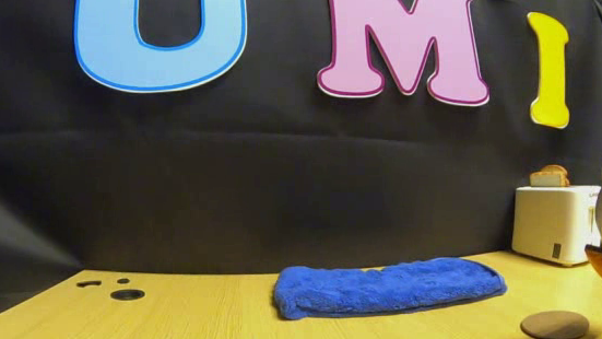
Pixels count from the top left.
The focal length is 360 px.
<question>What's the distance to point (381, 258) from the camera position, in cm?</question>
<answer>Approximately 64.8 centimeters.</answer>
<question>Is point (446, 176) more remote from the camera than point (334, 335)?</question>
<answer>Yes.</answer>
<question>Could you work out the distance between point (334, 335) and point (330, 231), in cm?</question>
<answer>Approximately 26.7 centimeters.</answer>
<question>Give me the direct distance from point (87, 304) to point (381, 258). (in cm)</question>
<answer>Approximately 52.3 centimeters.</answer>
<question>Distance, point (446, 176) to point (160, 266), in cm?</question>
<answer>Approximately 57.9 centimeters.</answer>
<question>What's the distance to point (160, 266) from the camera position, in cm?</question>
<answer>Approximately 56.9 centimeters.</answer>
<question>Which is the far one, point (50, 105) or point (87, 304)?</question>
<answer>Point (50, 105).</answer>
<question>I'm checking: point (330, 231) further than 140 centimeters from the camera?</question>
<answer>No.</answer>
